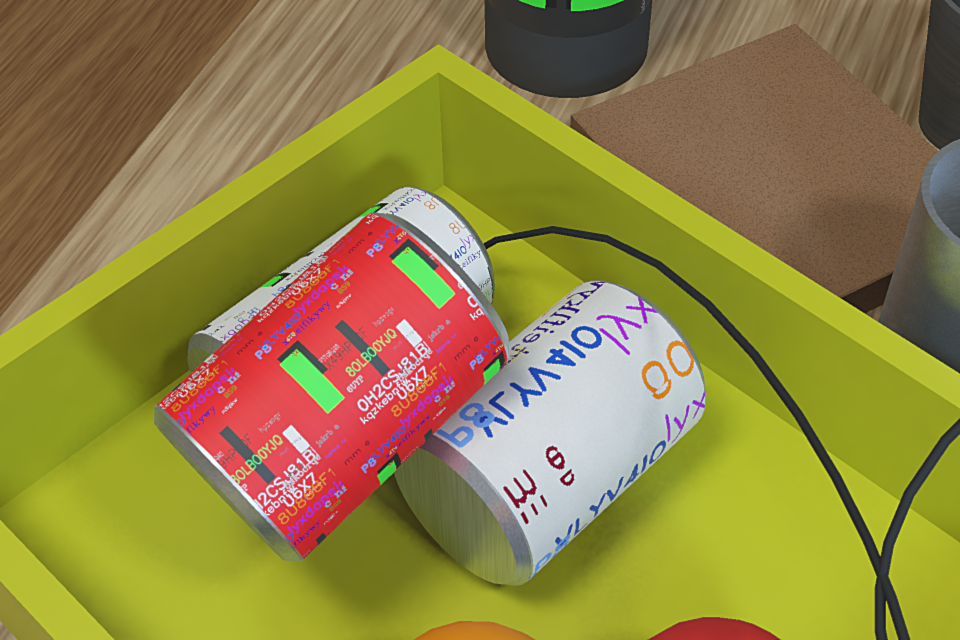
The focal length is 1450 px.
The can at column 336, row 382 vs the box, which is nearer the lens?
The can

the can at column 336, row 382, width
2.8 in

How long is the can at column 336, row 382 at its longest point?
4.4 in

